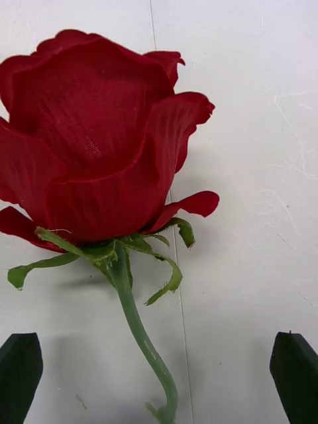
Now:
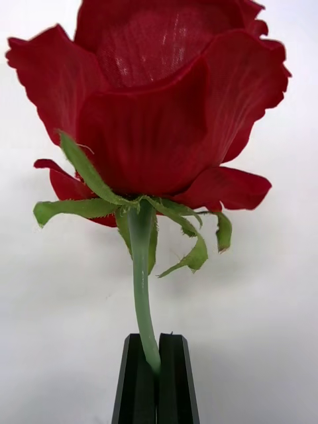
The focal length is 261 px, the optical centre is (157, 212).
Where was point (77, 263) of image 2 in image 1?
hidden
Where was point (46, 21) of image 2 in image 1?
out of view
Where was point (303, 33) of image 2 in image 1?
out of view
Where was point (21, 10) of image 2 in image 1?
out of view
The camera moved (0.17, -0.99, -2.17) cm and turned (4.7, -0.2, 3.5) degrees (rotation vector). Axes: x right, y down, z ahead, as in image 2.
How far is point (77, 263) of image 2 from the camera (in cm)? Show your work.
Same point in image 1: hidden, so can't triangulate
Depth by eye ~ 15.1 cm
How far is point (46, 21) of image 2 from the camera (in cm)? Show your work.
Same point in image 1: out of view, so can't triangulate
Depth by eye ~ 17.8 cm
